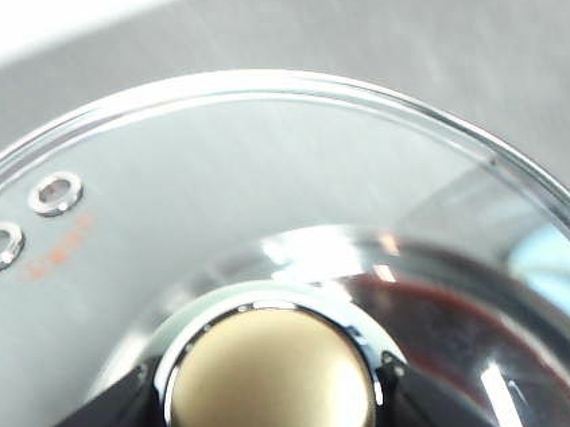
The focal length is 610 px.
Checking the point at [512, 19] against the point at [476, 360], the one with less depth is the point at [476, 360].
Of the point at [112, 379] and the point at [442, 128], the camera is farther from the point at [112, 379].
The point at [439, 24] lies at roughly 66.3 centimeters from the camera.
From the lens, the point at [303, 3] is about 70.8 centimeters away.
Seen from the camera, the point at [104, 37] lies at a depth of 68.9 centimeters.
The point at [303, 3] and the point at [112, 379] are 52.0 centimeters apart.
